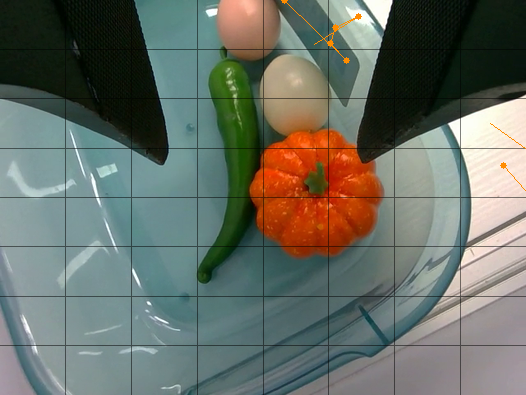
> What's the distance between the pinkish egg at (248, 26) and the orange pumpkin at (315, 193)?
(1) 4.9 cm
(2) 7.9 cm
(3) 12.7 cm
3
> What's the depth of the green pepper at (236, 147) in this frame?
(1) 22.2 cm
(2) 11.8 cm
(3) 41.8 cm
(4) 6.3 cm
1
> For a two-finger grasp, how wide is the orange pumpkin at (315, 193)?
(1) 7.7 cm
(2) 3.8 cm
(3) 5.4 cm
1
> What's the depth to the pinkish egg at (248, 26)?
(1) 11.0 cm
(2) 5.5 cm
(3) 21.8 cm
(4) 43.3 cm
3
